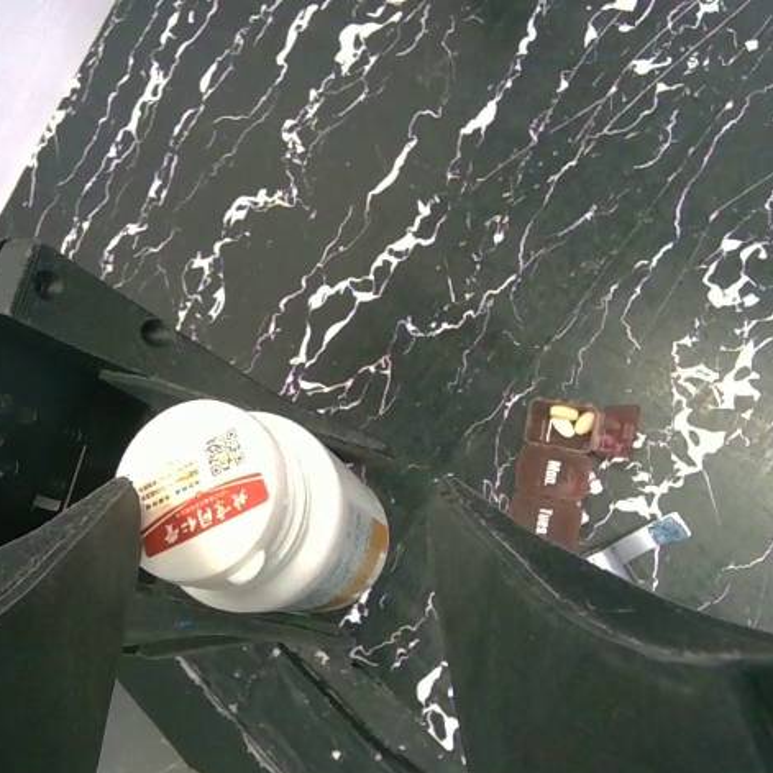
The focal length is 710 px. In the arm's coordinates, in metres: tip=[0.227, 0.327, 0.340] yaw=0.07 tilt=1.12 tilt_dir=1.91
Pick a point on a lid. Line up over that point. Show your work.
Lid: pixel (201, 466)
Spot straight below the gripper: (282, 492)
Offset right in the image ~ -0.016 m
Offset up in the image ~ 0.005 m
Image right, in the arm's axes = (cos(yaw), sin(yaw)) = (cos(0.07), sin(0.07)) = (0.998, 0.070)
Image up, in the arm's axes = (-sin(yaw), cos(yaw)) = (-0.070, 0.998)
Move = offset right * image right + offset up * image up = -0.016 * (0.998, 0.070) + 0.005 * (-0.070, 0.998) = (-0.016, 0.004) m
New position = tip + move = (0.227, 0.327) + (-0.016, 0.004) = (0.211, 0.331) m
Length of the move = sqrt((-0.016)**2 + 0.004**2) = 0.016 m
Lined up already (within 0.02 m)? 0.016 < 0.02, so yes
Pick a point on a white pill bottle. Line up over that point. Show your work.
White pill bottle: pixel (263, 521)
Spot straight below the gripper: (282, 492)
Offset right in the image ~ -0.001 m
Offset up in the image ~ -0.006 m
Image right, in the arm's axes = (cos(yaw), sin(yaw)) = (cos(0.07), sin(0.07)) = (0.998, 0.070)
Image up, in the arm's axes = (-sin(yaw), cos(yaw)) = (-0.070, 0.998)
Move = offset right * image right + offset up * image up = -0.001 * (0.998, 0.070) + (-0.006) * (-0.070, 0.998) = (-0.001, -0.006) m
New position = tip + move = (0.227, 0.327) + (-0.001, -0.006) = (0.226, 0.321) m
Length of the move = sqrt((-0.001)**2 + (-0.006)**2) = 0.006 m
Lined up already (within 0.02 m)? 0.006 < 0.02, so yes
